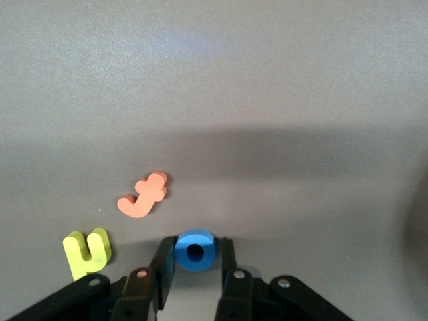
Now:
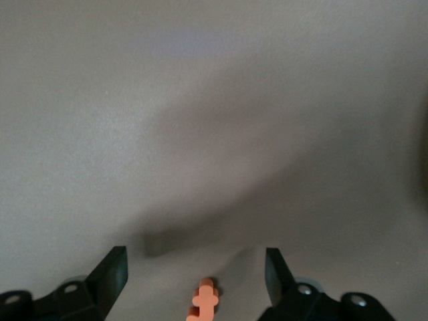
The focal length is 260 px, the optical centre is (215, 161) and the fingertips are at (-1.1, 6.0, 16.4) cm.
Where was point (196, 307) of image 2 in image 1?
[135, 194]
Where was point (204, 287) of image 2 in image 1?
[156, 176]
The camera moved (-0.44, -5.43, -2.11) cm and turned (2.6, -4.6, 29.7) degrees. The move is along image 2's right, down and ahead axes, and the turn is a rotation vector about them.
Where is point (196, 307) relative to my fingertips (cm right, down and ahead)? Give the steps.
Match in image 1: (135, 194)
Lens distortion: small
With the camera's turn undone = (135, 194) rotated by (-2.6, 4.6, -29.7) degrees = (185, 235)
Disparity in y = 235 - 307 = -72 px
Pixels from centre = 235 - 161 = 74 px
Depth = (focal length * move down - pixels from centre * move ahead) / disparity = (260 * (-5.43) - 74 * (-2.11)) / (-72) = (-1411.8 - (-156.14)) / (-72) = -1255.66 / (-72) = 17.4 cm
Right of the camera = (x - centre x) * depth / focal length = (196 - 215) * 17.4 / 260 = -1.3 cm
Down from the camera = (y - centre y) * depth / focal length = (307 - 161) * 17.4 / 260 = 9.8 cm
Offset = (right, down, depth) - fingertips = (-1.3, 9.8, 17.4) - (-1.1, 6.0, 16.4) = (-0.2, 3.8, 1.0) cm
Between the fingers? no
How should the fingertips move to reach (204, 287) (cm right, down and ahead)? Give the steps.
Match in image 1: (156, 176)
Lens distortion: small
With the camera's turn undone = (156, 176) rotated by (-2.6, 4.6, -29.7) degrees = (194, 209)
Disparity in y = 209 - 287 = -78 px
Pixels from centre = 209 - 161 = 48 px
Depth = (focal length * move down - pixels from centre * move ahead) / disparity = (260 * (-5.43) - 48 * (-2.11)) / (-78) = (-1411.8 - (-101.28)) / (-78) = -1310.52 / (-78) = 16.8 cm
Right of the camera = (x - centre x) * depth / focal length = (204 - 215) * 16.8 / 260 = -0.7 cm
Down from the camera = (y - centre y) * depth / focal length = (287 - 161) * 16.8 / 260 = 8.1 cm
Offset = (right, down, depth) - fingertips = (-0.7, 8.1, 16.8) - (-1.1, 6.0, 16.4) = (0.4, 2.1, 0.4) cm
Between the fingers? no
